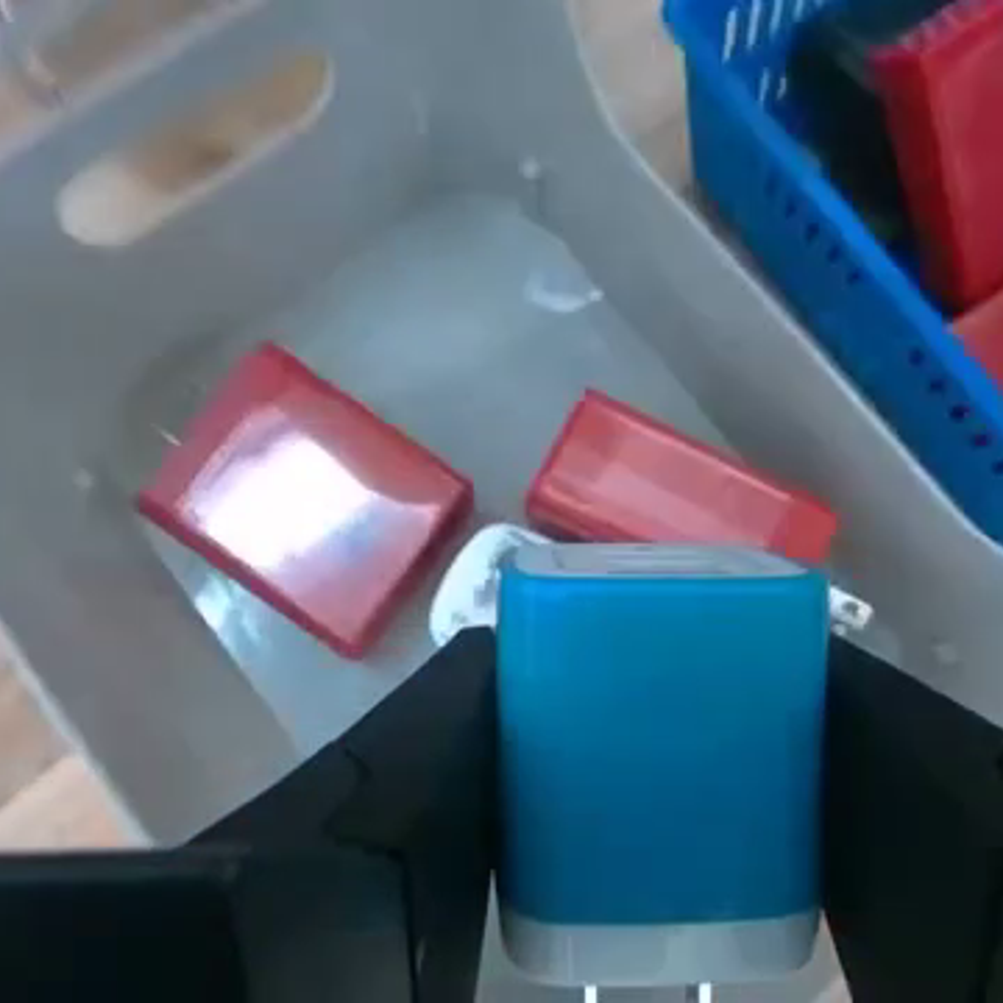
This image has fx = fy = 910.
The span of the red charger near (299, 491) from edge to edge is 6 centimeters.
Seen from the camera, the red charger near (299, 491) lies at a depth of 19 centimeters.
